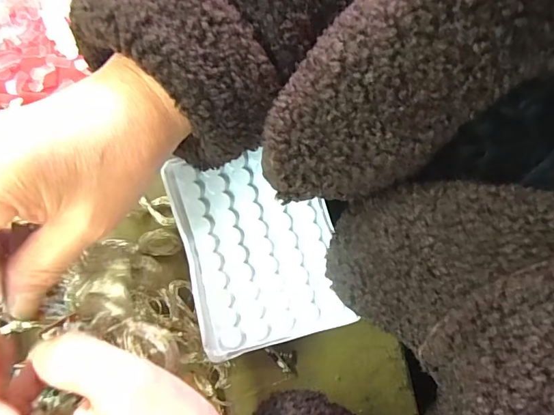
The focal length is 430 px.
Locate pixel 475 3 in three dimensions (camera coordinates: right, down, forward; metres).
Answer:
(0.062, -0.064, 0.132)

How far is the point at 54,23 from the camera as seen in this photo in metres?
0.320

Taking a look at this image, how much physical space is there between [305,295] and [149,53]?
159 millimetres

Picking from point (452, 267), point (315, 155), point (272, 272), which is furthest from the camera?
point (272, 272)

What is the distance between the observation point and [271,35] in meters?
0.201

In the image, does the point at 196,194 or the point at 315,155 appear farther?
the point at 196,194

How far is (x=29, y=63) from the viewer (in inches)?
12.43

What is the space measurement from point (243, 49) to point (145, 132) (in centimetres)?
5.7

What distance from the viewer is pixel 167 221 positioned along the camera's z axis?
0.293m

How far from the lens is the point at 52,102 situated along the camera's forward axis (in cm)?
19.1

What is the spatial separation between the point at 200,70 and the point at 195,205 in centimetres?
10.6

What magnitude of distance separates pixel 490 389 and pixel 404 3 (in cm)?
13.6

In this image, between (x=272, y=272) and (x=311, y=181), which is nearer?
(x=311, y=181)

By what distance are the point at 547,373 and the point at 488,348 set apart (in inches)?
0.80

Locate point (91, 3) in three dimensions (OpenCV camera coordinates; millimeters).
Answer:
(-80, -88, 188)

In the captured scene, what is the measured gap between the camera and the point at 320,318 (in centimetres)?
25.9

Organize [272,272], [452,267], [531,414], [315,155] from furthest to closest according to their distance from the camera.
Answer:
[272,272] → [315,155] → [452,267] → [531,414]

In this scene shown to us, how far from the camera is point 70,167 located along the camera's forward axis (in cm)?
17.0

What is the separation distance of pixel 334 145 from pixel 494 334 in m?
0.095

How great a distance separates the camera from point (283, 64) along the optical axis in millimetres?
212

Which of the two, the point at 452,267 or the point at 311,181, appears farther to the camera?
the point at 311,181

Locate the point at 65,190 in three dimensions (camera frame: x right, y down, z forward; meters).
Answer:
(-0.082, -0.007, 0.171)

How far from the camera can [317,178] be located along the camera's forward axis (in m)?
0.198
